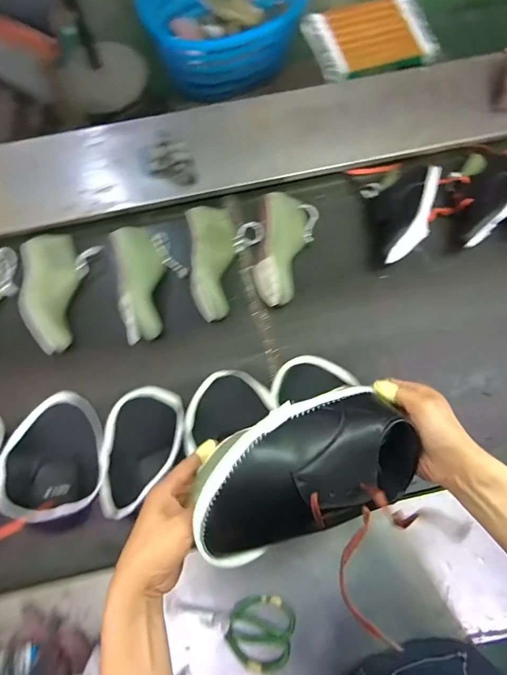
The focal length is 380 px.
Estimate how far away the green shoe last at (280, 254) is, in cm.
77.3
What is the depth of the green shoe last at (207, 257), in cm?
76.9
